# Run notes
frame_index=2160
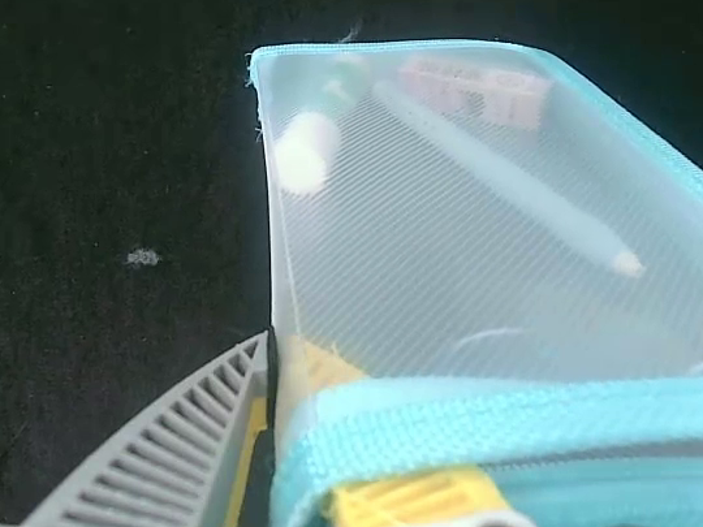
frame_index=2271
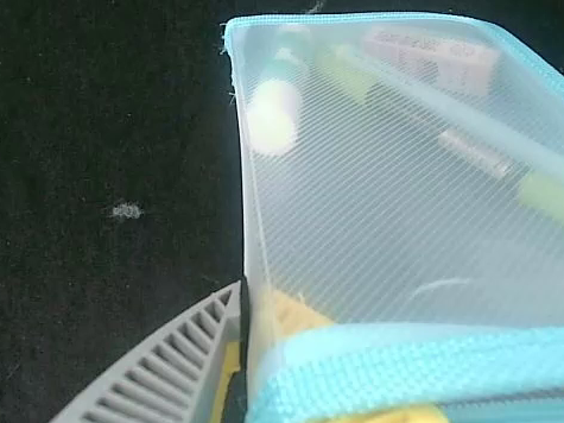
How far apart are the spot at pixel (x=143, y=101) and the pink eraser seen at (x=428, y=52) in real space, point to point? About 14.0 cm
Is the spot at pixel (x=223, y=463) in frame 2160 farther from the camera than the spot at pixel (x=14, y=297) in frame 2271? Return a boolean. False
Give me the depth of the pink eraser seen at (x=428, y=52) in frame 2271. About 25.6 cm
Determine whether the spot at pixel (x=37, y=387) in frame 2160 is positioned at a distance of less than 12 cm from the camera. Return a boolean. False
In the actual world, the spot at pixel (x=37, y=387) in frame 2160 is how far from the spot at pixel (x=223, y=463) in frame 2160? About 21.0 cm
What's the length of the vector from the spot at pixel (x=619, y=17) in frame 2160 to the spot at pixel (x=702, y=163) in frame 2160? About 7.8 cm
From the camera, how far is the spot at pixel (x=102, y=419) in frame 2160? About 26.7 cm
